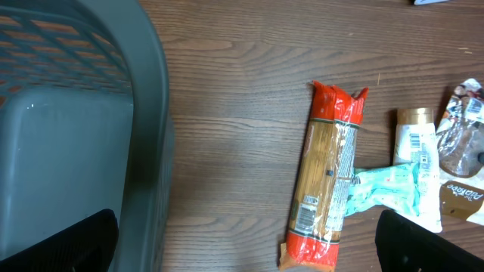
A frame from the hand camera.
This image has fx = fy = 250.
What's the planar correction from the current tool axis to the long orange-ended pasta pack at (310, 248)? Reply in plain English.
Jog 10.4 cm right and 24.7 cm down.
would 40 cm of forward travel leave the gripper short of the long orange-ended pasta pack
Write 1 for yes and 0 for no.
0
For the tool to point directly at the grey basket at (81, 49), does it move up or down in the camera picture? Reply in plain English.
Direction: up.
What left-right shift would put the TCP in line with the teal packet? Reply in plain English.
22.4 cm right, approximately.
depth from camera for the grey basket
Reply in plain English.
It's 19.5 cm away.
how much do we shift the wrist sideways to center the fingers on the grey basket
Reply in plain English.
Probably 12.9 cm left.
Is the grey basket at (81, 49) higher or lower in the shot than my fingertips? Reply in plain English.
In the shot, the grey basket at (81, 49) appears higher than the fingertips.
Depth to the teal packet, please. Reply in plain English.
Its depth is about 38.8 cm.
